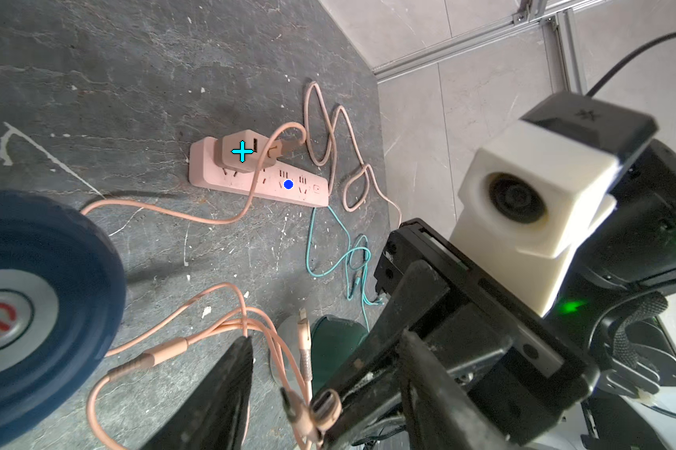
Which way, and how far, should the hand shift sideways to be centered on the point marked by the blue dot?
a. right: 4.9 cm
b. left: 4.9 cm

b

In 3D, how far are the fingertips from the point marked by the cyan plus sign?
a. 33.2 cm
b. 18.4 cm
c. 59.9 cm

b

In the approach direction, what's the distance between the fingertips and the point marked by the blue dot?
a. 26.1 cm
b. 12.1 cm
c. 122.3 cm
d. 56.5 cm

a

